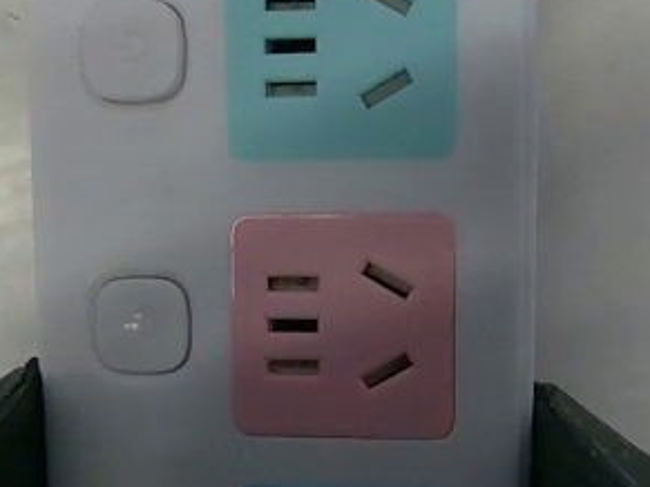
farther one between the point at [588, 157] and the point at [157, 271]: the point at [588, 157]
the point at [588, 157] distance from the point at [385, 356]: 8cm
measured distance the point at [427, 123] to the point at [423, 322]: 3cm
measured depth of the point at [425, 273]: 13cm
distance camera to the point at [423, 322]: 13cm
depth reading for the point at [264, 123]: 13cm
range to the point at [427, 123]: 13cm
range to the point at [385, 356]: 13cm
